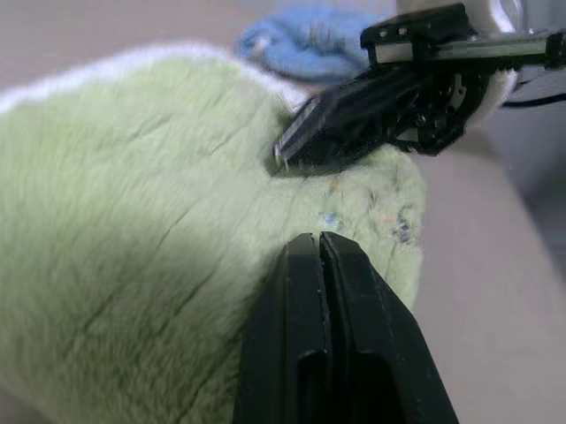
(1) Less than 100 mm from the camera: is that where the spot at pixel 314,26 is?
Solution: No
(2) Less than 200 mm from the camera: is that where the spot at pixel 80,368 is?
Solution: Yes
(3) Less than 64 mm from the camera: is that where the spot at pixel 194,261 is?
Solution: No
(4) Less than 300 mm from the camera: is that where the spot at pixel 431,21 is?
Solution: Yes
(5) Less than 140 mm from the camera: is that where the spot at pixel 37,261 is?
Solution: Yes
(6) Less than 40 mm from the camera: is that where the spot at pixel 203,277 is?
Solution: No
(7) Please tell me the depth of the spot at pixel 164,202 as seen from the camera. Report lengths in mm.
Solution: About 92 mm
